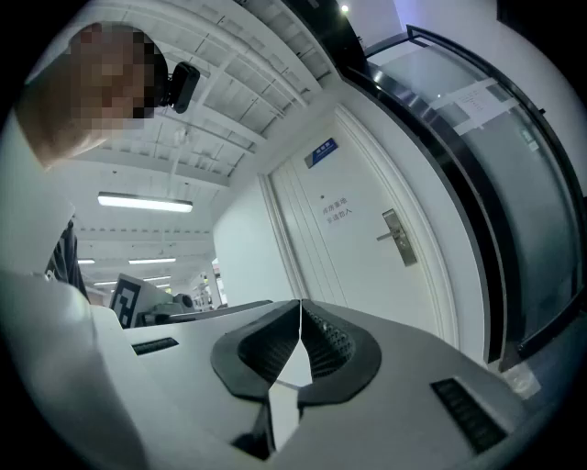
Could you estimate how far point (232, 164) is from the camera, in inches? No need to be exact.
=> roughly 68in
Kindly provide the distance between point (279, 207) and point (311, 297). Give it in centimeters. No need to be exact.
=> roughly 82cm
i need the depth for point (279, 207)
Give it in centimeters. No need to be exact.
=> roughly 124cm
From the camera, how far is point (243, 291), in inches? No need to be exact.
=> roughly 59in
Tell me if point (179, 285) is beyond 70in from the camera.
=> yes
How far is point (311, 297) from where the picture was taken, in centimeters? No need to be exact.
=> roughly 101cm
